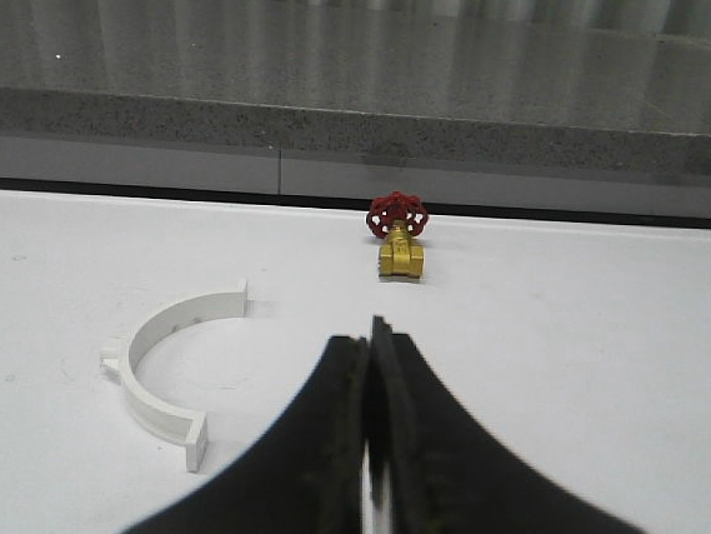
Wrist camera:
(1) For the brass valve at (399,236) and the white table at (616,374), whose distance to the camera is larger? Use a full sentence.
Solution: For the brass valve at (399,236) versus the white table at (616,374), the deeper object is the brass valve.
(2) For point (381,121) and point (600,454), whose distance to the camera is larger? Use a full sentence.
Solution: For point (381,121) versus point (600,454), the deeper object is point (381,121).
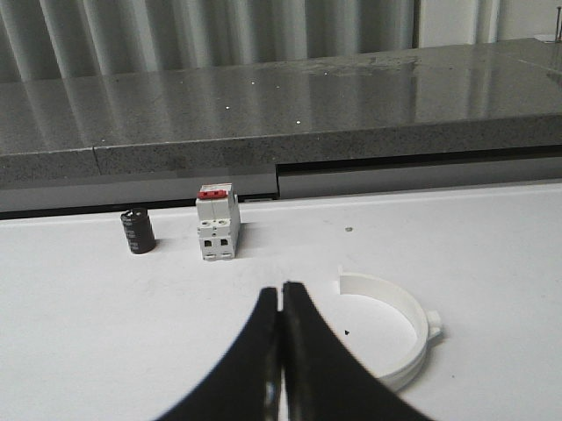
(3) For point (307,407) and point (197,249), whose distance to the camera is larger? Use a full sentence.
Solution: For point (307,407) versus point (197,249), the deeper object is point (197,249).
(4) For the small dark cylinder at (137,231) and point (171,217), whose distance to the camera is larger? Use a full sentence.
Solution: For the small dark cylinder at (137,231) versus point (171,217), the deeper object is point (171,217).
